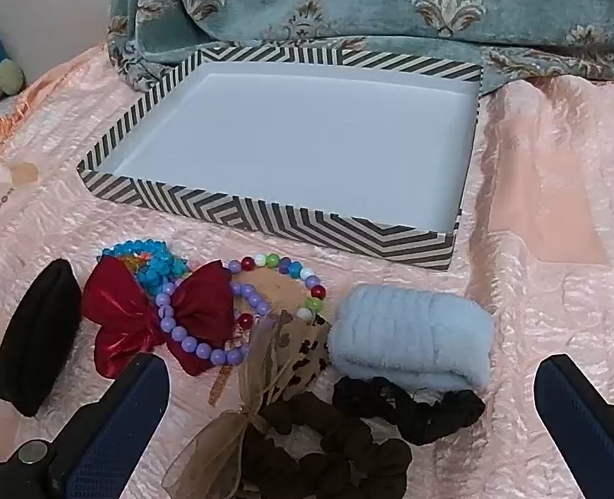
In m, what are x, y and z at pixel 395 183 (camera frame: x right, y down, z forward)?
(0.069, -0.051, 0.330)

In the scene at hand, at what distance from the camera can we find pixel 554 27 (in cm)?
38.7

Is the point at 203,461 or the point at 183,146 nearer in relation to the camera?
the point at 203,461

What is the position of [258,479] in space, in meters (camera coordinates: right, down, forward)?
(-0.025, 0.108, 0.184)

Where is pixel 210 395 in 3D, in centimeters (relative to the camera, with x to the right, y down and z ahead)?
(-5.6, 8.4, 23.6)

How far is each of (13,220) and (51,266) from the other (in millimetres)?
129

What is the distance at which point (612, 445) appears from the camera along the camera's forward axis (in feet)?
0.20

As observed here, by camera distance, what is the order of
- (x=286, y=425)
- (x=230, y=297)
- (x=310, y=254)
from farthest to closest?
(x=310, y=254), (x=230, y=297), (x=286, y=425)

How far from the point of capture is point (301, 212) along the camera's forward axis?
276mm

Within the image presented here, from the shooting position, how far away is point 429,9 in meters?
0.42

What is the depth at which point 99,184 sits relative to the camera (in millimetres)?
354

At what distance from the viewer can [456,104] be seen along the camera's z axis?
15.24 inches

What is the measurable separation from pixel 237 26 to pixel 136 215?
0.31m

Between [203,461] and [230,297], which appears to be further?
[230,297]

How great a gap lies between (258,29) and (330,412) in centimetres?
47.0

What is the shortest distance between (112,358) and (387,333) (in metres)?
0.17

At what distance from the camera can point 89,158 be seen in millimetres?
366

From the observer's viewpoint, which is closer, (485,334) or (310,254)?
(485,334)

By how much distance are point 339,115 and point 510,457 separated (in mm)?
326

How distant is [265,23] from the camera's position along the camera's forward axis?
494mm

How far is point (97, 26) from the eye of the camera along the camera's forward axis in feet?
2.02

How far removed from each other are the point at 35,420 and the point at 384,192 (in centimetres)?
30.4

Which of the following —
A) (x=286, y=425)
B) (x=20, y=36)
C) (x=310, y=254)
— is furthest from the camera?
(x=20, y=36)
